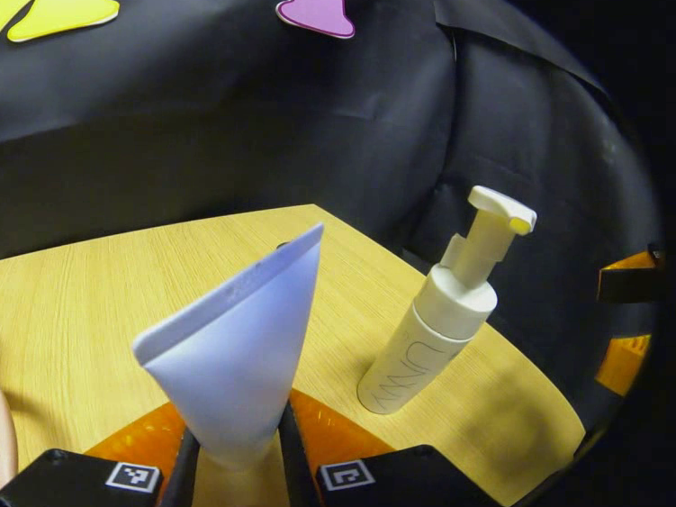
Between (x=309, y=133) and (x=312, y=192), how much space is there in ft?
0.403

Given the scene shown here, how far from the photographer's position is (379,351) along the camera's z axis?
0.851 ft

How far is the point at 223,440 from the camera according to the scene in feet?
0.262

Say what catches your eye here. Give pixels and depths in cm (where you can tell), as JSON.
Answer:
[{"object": "white tube", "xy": [239, 348]}, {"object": "table", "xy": [95, 294], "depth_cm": 20.8}]

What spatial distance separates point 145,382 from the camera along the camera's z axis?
15.7 centimetres

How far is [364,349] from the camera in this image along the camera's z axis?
0.255 meters

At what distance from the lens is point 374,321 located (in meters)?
0.295

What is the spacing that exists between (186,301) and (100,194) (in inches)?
7.91

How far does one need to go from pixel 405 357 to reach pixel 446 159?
1.743 ft

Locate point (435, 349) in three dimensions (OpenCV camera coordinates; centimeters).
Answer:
(5.8, 5.8, 14.7)

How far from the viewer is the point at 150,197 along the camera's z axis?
312 mm

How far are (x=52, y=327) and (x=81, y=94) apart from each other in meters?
0.296

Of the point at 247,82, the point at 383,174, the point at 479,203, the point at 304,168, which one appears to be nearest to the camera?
the point at 479,203

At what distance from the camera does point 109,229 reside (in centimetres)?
28.9

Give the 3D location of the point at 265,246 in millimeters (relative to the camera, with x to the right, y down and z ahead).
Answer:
(-94, -11, 368)

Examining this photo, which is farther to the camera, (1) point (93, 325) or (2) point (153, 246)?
(2) point (153, 246)

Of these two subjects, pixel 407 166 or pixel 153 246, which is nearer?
pixel 153 246

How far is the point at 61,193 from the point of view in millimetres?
213
